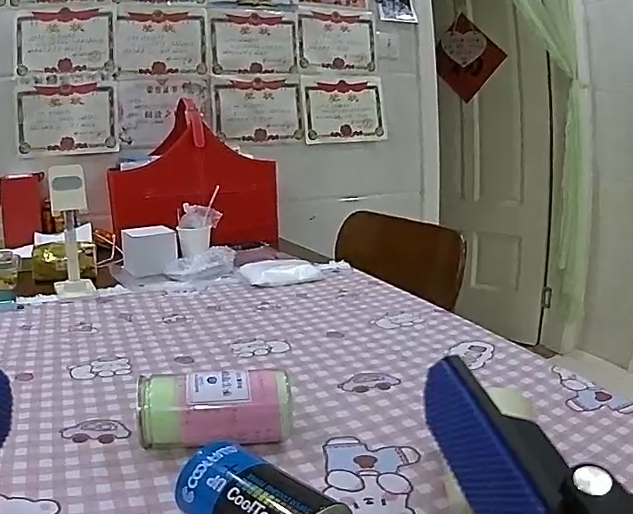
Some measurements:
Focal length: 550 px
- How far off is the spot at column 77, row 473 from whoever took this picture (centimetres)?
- ~41.6 centimetres
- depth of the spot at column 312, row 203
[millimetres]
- ~1681 millimetres
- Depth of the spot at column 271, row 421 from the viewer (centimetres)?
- ~46.4 centimetres
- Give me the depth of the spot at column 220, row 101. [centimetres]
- ~150.0 centimetres
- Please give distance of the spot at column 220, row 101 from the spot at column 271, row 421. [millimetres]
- ~1211 millimetres
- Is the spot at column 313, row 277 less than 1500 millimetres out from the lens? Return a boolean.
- true
